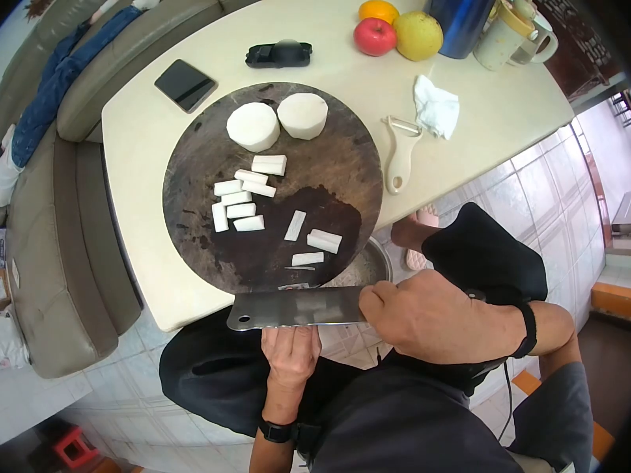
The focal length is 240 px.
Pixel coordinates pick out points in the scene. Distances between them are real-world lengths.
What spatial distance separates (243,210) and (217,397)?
0.260 metres

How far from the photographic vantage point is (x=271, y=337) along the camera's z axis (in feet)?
0.865

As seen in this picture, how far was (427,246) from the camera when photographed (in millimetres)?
479

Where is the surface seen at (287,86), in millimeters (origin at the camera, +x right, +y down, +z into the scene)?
(-38, -222, 307)

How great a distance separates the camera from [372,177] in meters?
0.294

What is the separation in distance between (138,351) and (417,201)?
1.261m

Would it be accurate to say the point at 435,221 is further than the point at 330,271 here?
Yes

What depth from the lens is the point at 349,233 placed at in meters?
0.294

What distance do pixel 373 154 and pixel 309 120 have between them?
9.2 cm

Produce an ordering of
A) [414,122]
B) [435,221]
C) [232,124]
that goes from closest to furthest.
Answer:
[232,124]
[414,122]
[435,221]

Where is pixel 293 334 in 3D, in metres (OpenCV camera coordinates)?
(-0.024, 0.110, 0.257)

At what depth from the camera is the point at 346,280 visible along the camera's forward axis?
779mm

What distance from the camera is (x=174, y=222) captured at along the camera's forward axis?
0.308 meters

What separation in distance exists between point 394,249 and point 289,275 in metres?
0.586

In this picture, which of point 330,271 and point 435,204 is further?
point 435,204

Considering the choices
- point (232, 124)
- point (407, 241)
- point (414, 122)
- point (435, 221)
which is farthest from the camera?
point (435, 221)

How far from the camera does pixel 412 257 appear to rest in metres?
0.776

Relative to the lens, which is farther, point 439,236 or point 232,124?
point 439,236

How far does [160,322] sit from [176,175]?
10.12 inches

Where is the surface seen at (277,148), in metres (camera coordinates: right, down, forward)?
(-0.049, -0.117, 0.304)

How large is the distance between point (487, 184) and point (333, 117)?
809 millimetres

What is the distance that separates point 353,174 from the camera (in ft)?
0.973

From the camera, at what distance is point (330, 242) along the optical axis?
292mm
